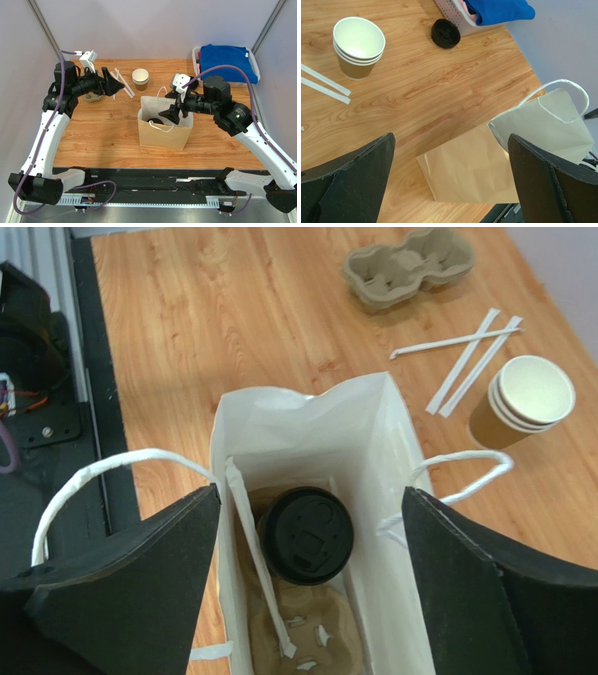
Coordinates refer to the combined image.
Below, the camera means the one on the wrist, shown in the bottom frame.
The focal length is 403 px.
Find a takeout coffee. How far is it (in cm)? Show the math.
Location: (306, 535)
Edges: (294, 488), (319, 584)
Size in the image = sqrt((319 - 294)^2 + (584 - 488)^2) = 99 px
Real size ≈ 8.8 cm
Distance from the camera = focal length * real size / size in the image = 403 * 8.8 / 99 = 35.8 cm
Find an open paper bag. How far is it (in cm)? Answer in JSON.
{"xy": [312, 428], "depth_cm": 29.3}
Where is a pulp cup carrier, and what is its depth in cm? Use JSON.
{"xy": [312, 638], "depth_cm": 42.2}
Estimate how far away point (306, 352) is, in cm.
58.2
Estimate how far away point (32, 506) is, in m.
0.46
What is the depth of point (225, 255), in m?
0.64
